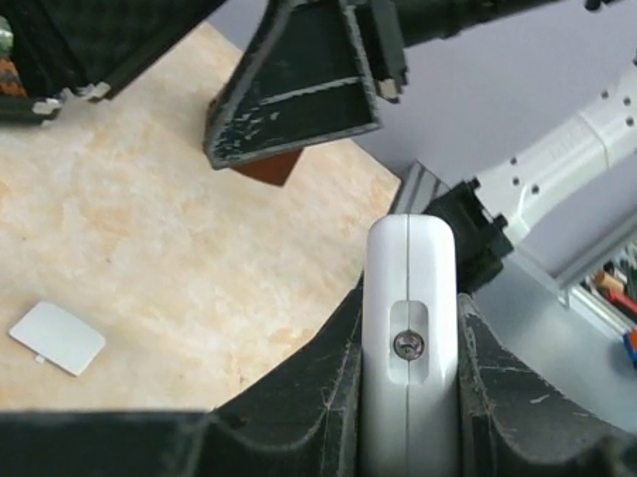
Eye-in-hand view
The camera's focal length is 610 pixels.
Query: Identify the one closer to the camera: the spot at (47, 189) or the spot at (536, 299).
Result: spot at (47, 189)
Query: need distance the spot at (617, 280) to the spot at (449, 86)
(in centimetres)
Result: 50.1
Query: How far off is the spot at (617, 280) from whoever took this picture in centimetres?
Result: 103.5
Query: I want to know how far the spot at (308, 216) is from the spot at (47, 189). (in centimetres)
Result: 25.9
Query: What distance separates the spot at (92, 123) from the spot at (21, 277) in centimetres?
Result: 18.7
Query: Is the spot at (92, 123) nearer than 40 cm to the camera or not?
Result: No.
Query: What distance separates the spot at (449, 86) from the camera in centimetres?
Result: 83.0
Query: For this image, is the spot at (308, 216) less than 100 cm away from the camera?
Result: Yes.
